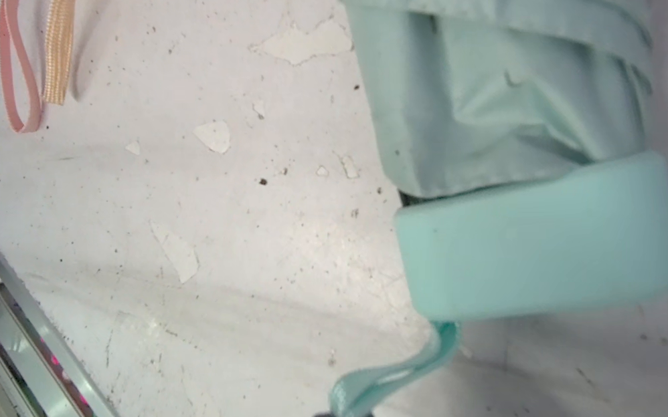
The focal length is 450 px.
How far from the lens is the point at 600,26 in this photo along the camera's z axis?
7.5cm

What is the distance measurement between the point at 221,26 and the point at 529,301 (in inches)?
5.23

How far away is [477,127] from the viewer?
0.271 ft

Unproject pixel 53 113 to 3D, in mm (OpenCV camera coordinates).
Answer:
(-137, -44, 219)

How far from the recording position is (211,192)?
166 millimetres

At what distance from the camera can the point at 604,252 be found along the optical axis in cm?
7.8

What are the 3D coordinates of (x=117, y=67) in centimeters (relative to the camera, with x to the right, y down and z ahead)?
(-9.3, -5.7, 19.1)

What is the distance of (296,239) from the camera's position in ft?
0.485

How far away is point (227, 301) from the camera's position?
16.5cm

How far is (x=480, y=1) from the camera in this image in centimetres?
7.5

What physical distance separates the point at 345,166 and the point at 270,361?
0.068 metres

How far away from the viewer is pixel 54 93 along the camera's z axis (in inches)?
7.75

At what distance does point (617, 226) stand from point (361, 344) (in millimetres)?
81

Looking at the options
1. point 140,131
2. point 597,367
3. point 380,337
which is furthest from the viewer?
point 140,131

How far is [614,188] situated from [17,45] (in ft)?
0.827

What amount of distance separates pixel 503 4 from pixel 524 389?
0.086m

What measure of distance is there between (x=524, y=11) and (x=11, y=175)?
10.50 inches

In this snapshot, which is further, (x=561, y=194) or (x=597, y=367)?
(x=597, y=367)

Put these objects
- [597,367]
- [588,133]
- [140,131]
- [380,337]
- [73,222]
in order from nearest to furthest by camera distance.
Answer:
[588,133]
[597,367]
[380,337]
[140,131]
[73,222]

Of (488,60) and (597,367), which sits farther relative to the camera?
(597,367)

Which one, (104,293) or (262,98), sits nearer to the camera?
(262,98)

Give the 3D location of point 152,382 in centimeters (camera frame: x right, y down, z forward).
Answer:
(-7.5, 6.6, 19.0)

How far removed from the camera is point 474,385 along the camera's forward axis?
0.121 meters
